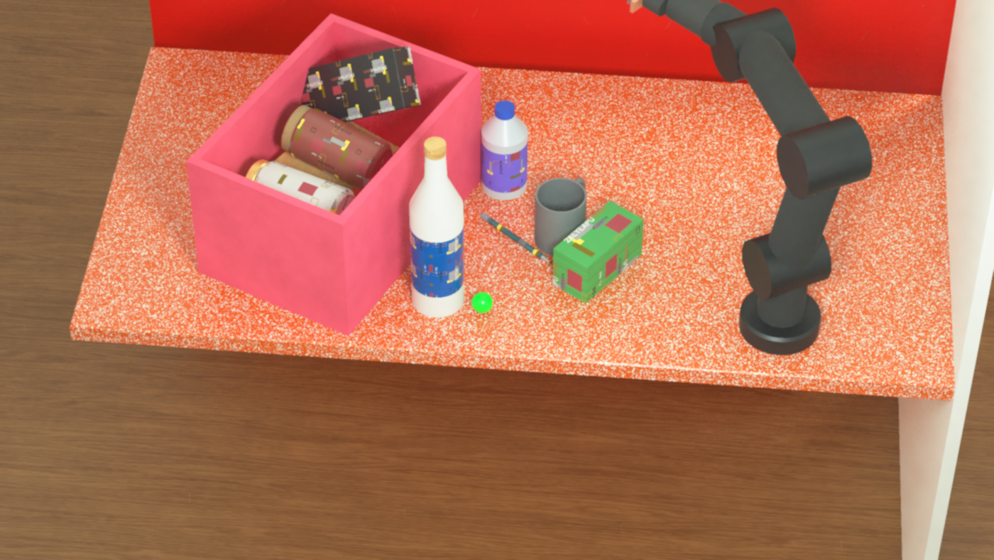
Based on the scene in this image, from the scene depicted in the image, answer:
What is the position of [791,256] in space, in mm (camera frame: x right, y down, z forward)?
(405, -32, 3586)

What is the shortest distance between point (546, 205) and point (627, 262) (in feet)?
0.497

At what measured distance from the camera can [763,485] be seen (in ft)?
14.326

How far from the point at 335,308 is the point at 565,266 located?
33.8 centimetres

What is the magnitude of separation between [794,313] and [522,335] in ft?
1.272

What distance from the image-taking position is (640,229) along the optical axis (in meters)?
3.809

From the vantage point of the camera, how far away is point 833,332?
3.743 m

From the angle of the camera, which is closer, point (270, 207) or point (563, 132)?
point (270, 207)

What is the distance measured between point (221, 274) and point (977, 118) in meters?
1.104

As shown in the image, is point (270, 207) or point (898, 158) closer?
point (270, 207)

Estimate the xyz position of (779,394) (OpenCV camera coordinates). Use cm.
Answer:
(49.0, 19.9, 451.3)

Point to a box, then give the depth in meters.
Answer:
(598, 251), 3.753 meters

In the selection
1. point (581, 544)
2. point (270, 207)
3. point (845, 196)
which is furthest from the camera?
point (581, 544)

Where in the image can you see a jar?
(334, 146)

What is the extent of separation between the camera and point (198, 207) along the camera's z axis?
372.7cm

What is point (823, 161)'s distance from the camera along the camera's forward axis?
3.394 m

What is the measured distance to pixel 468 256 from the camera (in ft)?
12.639

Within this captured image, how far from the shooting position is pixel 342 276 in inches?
143.87

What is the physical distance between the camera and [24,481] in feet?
14.333
